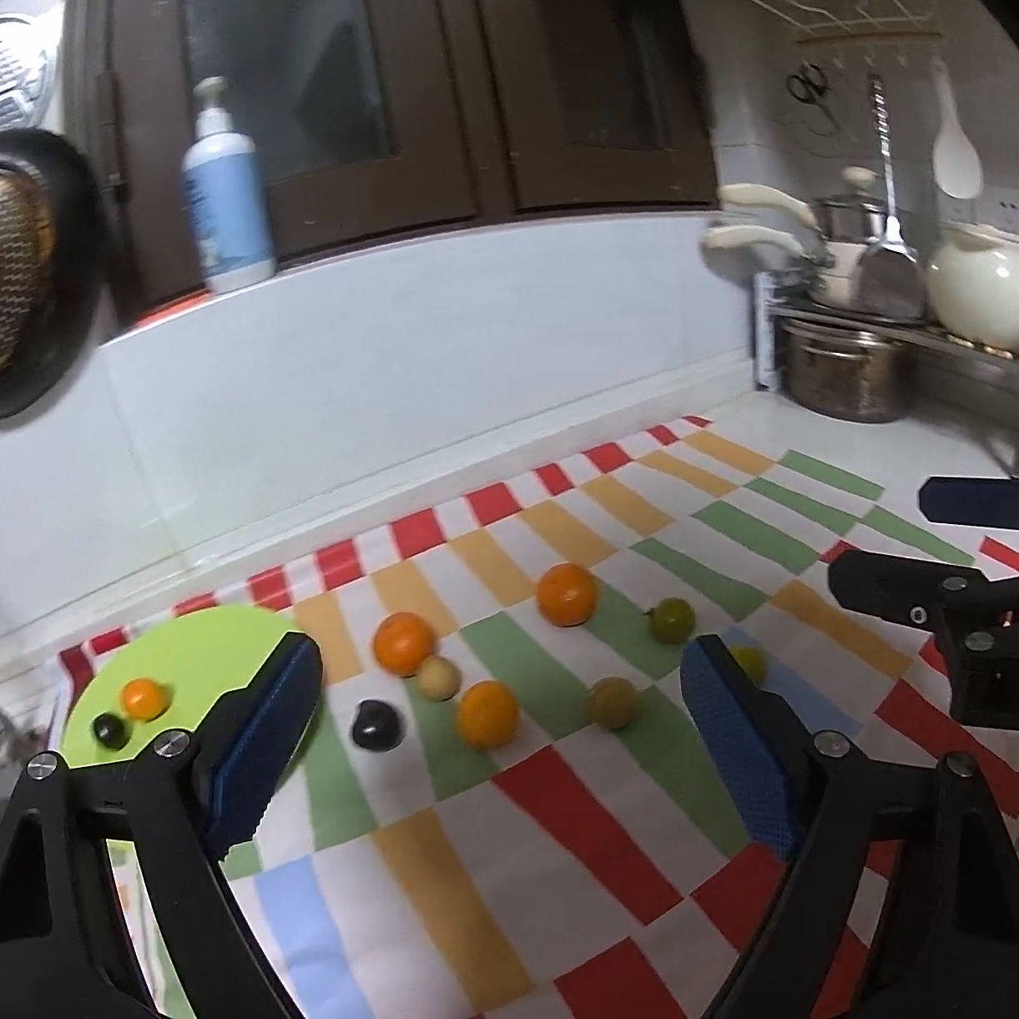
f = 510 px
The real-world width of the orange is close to 3 cm.
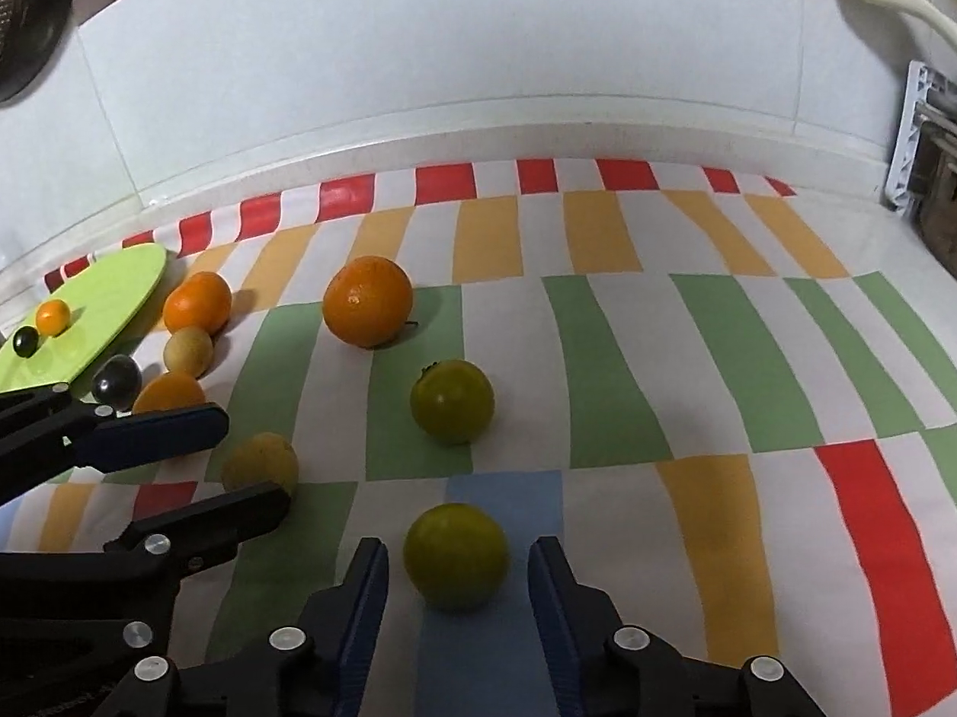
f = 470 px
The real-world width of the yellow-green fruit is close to 3 cm.
